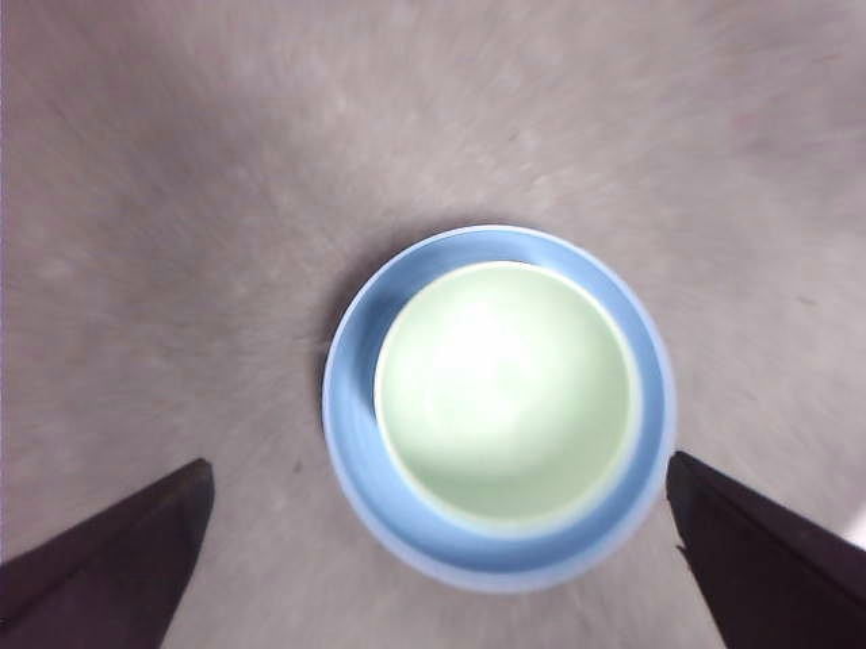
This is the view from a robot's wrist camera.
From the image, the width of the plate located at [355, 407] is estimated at 20.1 cm.
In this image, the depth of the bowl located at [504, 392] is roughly 36.2 cm.
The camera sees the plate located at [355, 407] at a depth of 34.2 cm.
